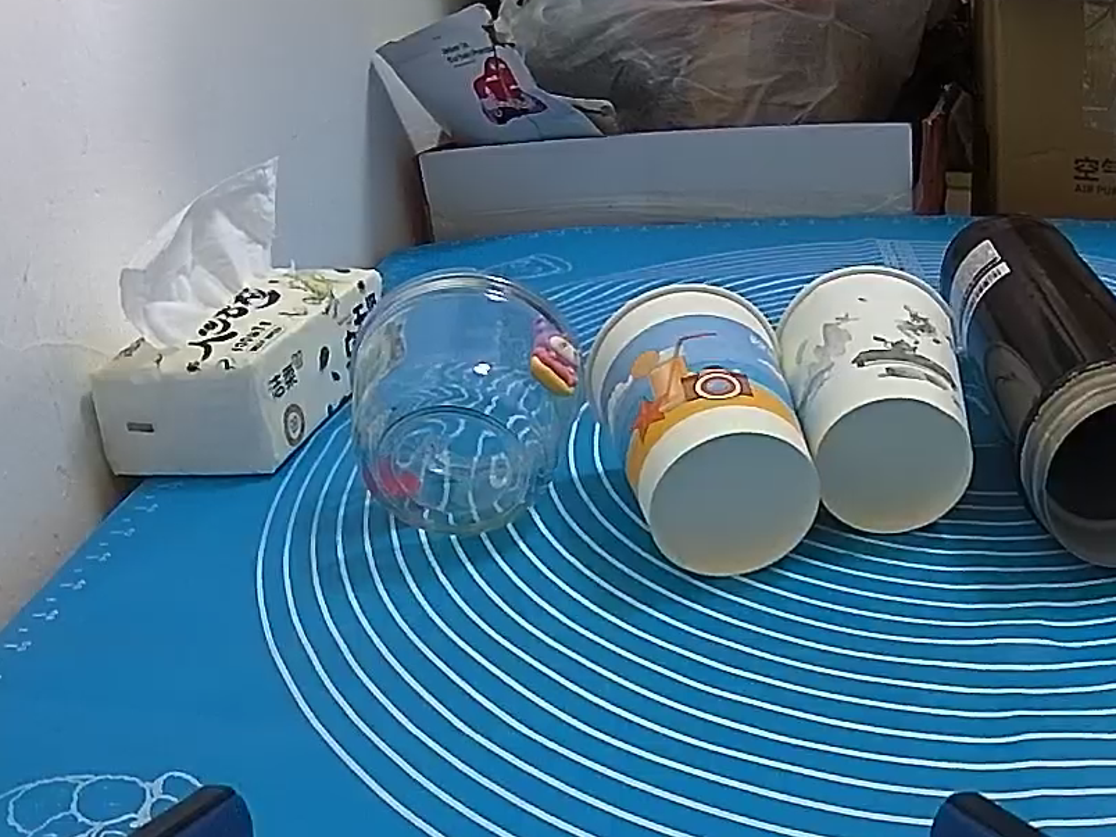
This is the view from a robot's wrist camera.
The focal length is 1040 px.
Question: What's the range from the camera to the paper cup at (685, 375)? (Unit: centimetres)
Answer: That's 30cm.

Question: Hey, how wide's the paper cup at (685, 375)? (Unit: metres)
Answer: Probably around 0.05m.

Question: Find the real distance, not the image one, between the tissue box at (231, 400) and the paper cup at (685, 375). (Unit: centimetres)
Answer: About 19cm apart.

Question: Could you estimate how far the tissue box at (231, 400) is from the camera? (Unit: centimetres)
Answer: About 39cm.

